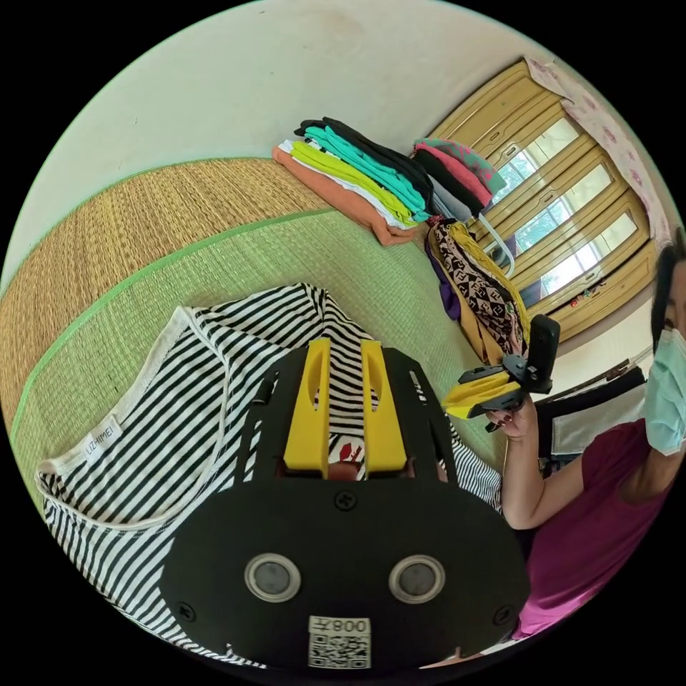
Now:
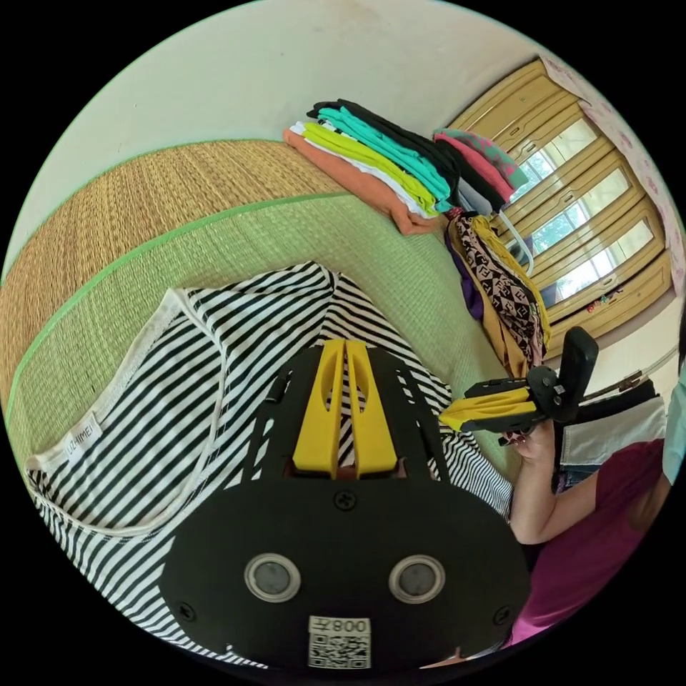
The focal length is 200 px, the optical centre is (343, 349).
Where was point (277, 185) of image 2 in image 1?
[269, 205]
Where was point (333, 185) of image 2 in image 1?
[319, 202]
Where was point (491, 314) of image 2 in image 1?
[469, 314]
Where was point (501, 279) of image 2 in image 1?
[476, 282]
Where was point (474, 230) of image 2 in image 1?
[451, 237]
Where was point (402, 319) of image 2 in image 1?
[382, 323]
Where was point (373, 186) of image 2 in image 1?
[355, 202]
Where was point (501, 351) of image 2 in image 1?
[479, 348]
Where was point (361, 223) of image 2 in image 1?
[345, 238]
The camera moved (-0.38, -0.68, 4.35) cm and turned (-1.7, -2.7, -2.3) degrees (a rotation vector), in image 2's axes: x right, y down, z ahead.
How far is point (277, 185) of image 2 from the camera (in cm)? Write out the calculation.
Match in image 1: (269, 205)
Lens distortion: too large to triangulate
Depth ~ 26.9 cm
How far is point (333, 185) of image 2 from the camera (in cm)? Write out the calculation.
Match in image 1: (319, 202)
Lens distortion: too large to triangulate
Depth ~ 35.3 cm
